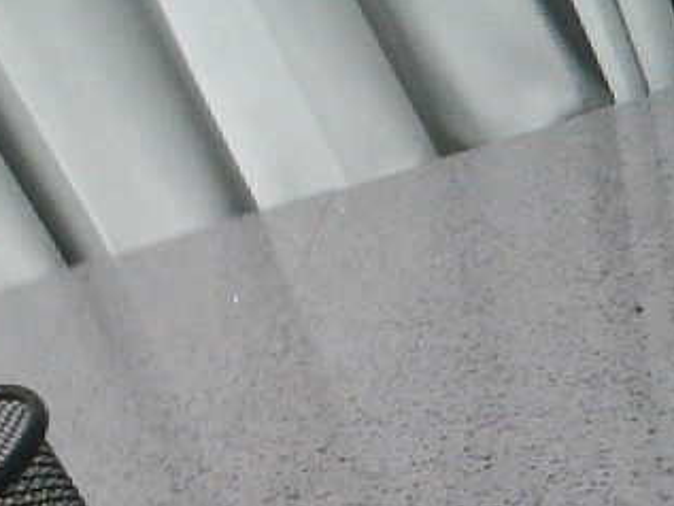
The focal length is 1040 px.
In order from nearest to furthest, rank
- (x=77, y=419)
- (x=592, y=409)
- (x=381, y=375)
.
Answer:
(x=592, y=409) < (x=381, y=375) < (x=77, y=419)

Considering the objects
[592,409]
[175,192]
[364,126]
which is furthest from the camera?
[175,192]

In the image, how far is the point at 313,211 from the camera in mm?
666

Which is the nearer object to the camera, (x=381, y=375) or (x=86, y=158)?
(x=381, y=375)

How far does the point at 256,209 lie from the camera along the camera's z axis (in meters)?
0.736

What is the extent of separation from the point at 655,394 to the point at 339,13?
374 mm

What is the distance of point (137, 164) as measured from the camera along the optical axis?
719 mm

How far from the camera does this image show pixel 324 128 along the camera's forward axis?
0.676 meters

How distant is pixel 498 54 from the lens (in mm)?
684

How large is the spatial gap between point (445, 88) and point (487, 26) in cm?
5.0

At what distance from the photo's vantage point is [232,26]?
66.2 centimetres

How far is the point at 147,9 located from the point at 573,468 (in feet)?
1.557

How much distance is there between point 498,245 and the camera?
0.518 metres

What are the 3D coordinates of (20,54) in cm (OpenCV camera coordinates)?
(-20.5, -12.8, 69.0)

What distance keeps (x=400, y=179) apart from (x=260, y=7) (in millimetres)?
135

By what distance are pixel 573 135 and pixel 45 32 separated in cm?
34.1

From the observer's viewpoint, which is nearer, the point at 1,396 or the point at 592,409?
the point at 1,396

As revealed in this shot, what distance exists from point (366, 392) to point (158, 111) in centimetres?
34.2

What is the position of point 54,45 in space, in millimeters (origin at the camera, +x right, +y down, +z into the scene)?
(-183, -133, 689)

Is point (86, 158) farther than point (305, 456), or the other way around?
point (86, 158)

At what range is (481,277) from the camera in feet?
1.611

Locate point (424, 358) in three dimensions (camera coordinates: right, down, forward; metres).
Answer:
(0.037, 0.045, 0.442)

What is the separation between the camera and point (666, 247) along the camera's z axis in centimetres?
45.0
